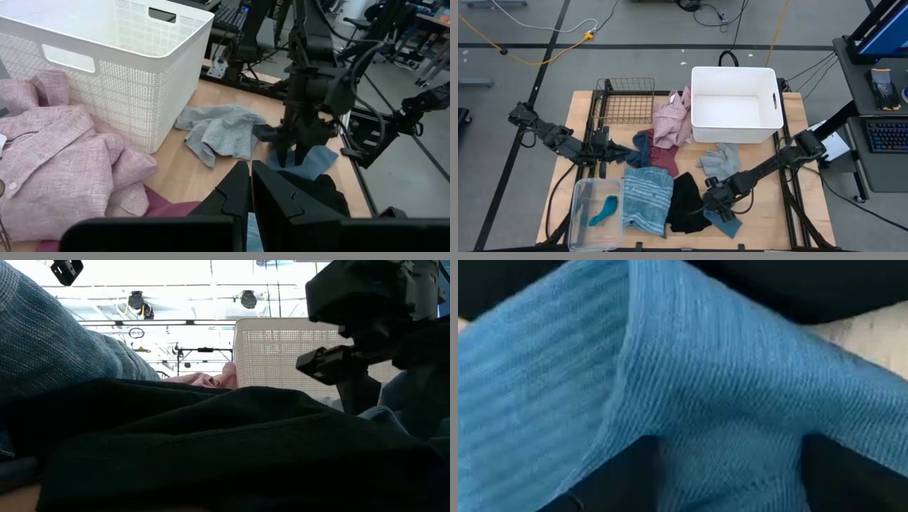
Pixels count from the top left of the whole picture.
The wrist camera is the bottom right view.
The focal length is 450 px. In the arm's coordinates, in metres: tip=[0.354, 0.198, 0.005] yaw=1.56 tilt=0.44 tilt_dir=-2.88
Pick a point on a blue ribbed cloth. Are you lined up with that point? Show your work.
Blue ribbed cloth: pixel (698, 414)
Going straight down, the gripper lands at: (728, 452)
Offset right in the image ~ -0.006 m
Offset up in the image ~ 0.010 m
Image right, in the arm's axes = (cos(yaw), sin(yaw)) = (cos(1.56), sin(1.56)) = (0.011, 1.000)
Image up, in the arm's axes = (-sin(yaw), cos(yaw)) = (-1.000, 0.011)
Move = offset right * image right + offset up * image up = -0.006 * (0.011, 1.000) + 0.010 * (-1.000, 0.011) = (-0.010, -0.006) m
Goal = tip + move = (0.354, 0.198) + (-0.010, -0.006) = (0.344, 0.192) m
Distance to move = sqrt((-0.010)**2 + (-0.006)**2) = 0.012 m
Lined up (within 0.02 m)? 0.012 < 0.02, so yes
